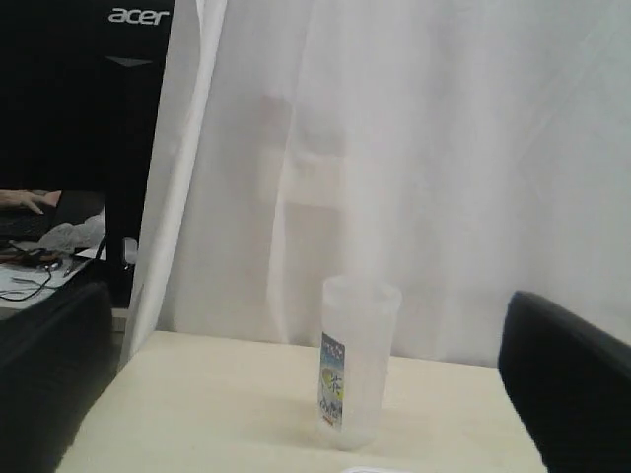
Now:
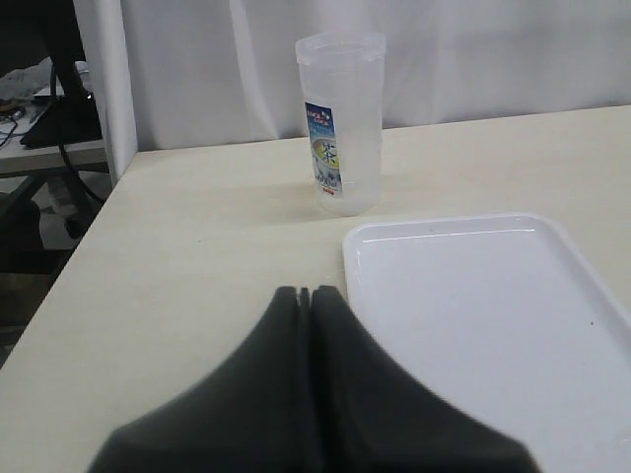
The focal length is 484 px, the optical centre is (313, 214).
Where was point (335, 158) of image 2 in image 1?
[340, 390]
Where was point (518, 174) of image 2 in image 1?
[510, 438]
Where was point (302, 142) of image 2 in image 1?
[310, 353]
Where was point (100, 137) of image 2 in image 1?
[126, 306]
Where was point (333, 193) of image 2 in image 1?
[332, 424]
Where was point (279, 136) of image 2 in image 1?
[289, 341]
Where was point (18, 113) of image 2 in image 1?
[55, 265]
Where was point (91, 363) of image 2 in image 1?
out of view
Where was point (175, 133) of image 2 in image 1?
[194, 319]
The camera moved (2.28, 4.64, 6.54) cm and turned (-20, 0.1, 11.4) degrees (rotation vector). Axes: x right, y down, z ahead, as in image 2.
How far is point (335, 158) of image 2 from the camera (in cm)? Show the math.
Same point in image 1: (340, 390)
Lens distortion: small
Without the rotation = (340, 390) rotated by (20, -0.1, -11.4) degrees = (354, 207)
Disparity in y = 207 - 158 = 49 px
Pixels from centre = 207 - 214 = -7 px
Depth = (focal length · move down - pixels from centre · move ahead) / disparity = (484 · 4.64 - (-7) · 6.54) / 49 = (2245.76 - (-45.78)) / 49 = 2291.54 / 49 = 46.8 cm
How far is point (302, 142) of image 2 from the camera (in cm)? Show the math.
Same point in image 1: (310, 353)
Lens distortion: small
Without the rotation = (310, 353) rotated by (20, -0.1, -11.4) degrees = (319, 179)
Disparity in y = 179 - 142 = 37 px
Pixels from centre = 179 - 214 = -35 px
Depth = (focal length · move down - pixels from centre · move ahead) / disparity = (484 · 4.64 - (-35) · 6.54) / 37 = (2245.76 - (-228.9)) / 37 = 2474.66 / 37 = 66.9 cm
